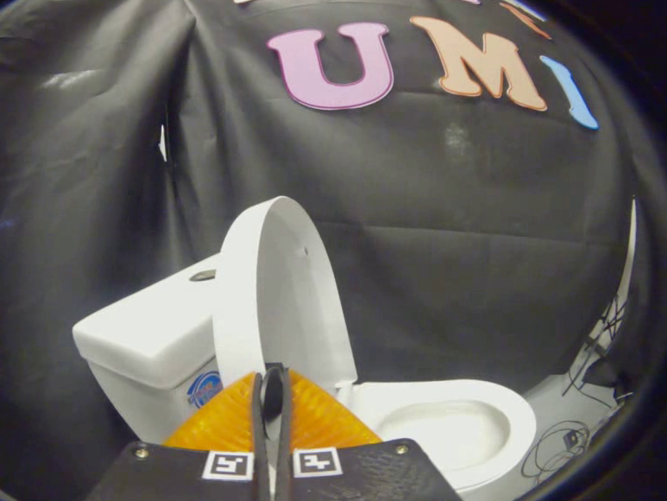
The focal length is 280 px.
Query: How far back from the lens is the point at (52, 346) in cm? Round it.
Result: 24
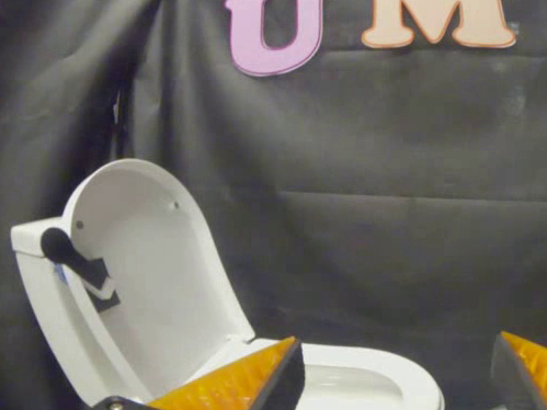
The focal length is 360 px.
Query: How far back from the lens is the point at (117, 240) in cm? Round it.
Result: 54
